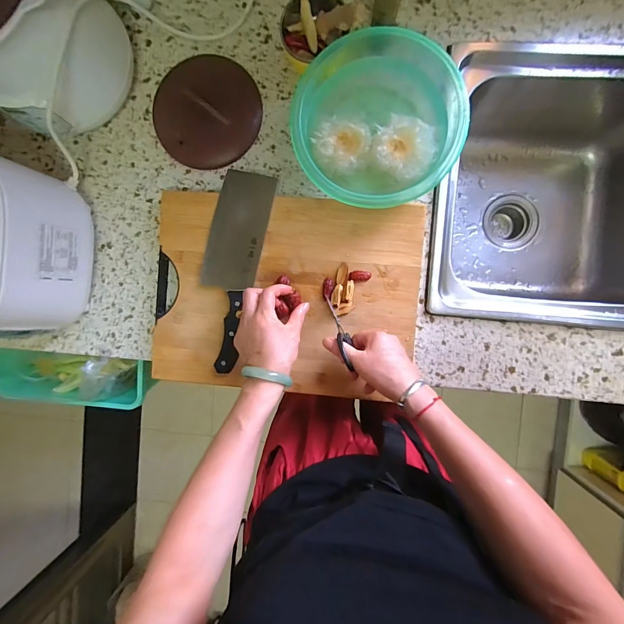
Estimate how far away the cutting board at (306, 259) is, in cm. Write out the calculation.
Opposite edges: (152, 330), (415, 328)
Physical span ≈ 40.1 cm
Apparent span = √((415 − 152)² + (330 − 328)²) = 263 px
Focal length ≈ 330 px
Distance = focal length × physical span ÷ apparent span = 330 × 40.1 ÷ 263 = 50.3 cm
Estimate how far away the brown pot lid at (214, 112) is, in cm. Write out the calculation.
Opposite edges: (207, 54), (207, 170)
Physical span ≈ 17.6 cm
Apparent span = 170 − 54 = 116 px
Distance = focal length × physical span ÷ apparent span = 330 × 17.6 ÷ 116 = 50.1 cm
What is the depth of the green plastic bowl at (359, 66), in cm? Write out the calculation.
Opposite edges: (378, 27), (378, 208)
Physical span ≈ 25.4 cm
Apparent span = 208 − 27 = 181 px
Distance = focal length × physical span ÷ apparent span = 330 × 25.4 ÷ 181 = 46.3 cm
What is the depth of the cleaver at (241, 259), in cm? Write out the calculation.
Opposite edges: (261, 174), (216, 372)
Physical span ≈ 30.2 cm
Apparent span = √((261 − 216)² + (372 − 174)²) = 203 px
Distance = focal length × physical span ÷ apparent span = 330 × 30.2 ÷ 203 = 49.1 cm
